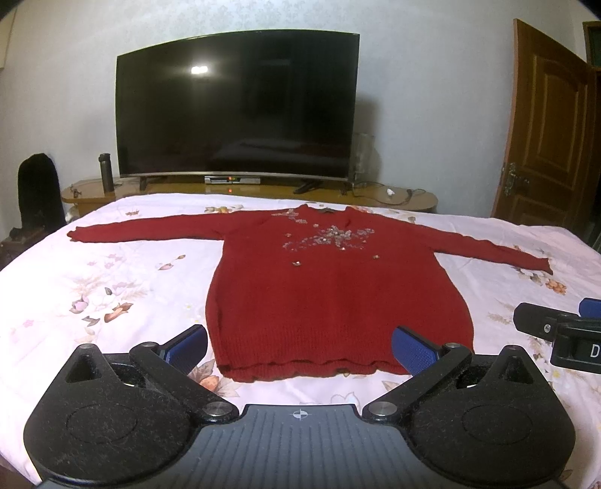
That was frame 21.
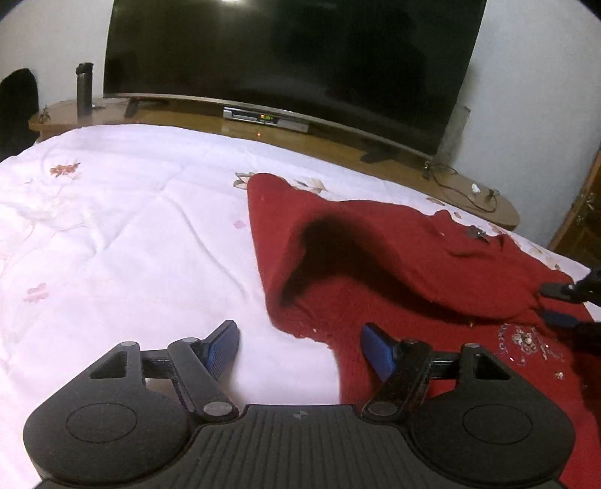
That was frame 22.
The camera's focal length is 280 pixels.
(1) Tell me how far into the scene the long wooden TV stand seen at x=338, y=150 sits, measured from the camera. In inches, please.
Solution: 29.6 inches
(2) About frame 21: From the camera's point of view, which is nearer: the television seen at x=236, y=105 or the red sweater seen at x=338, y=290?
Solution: The red sweater
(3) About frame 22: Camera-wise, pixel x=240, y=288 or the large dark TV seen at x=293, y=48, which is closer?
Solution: Pixel x=240, y=288
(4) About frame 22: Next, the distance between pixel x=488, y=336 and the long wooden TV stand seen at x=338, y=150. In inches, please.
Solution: 26.8 inches
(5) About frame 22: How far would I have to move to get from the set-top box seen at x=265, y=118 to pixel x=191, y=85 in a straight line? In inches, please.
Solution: 10.6 inches
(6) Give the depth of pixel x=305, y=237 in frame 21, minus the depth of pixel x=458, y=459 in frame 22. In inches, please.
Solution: 22.4 inches
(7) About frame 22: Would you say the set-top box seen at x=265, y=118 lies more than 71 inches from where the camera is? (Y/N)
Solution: N
